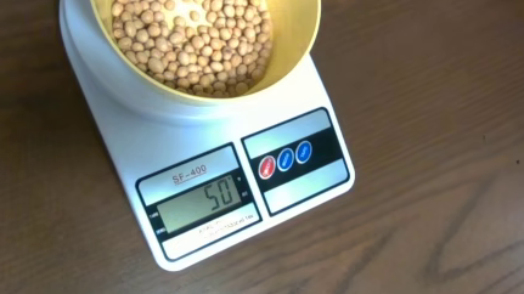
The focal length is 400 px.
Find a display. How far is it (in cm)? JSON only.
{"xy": [209, 198], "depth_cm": 25.0}
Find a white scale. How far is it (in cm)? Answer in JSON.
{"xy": [227, 168], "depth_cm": 25.3}
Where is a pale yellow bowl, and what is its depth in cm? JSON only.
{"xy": [300, 16], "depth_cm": 22.2}
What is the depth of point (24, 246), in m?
0.240
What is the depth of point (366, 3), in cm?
31.6
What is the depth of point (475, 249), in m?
0.316
